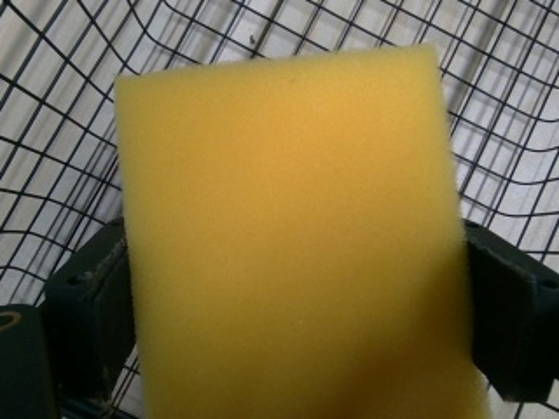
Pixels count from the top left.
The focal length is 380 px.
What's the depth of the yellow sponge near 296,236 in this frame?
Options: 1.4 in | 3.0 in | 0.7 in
3.0 in
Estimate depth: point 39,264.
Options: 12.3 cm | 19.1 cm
12.3 cm
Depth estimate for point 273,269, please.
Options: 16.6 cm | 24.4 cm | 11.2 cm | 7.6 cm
7.6 cm
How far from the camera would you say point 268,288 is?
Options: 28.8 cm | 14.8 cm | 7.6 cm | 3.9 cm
7.6 cm
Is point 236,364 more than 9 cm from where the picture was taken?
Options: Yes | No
No
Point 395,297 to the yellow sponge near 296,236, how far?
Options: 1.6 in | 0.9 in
0.9 in
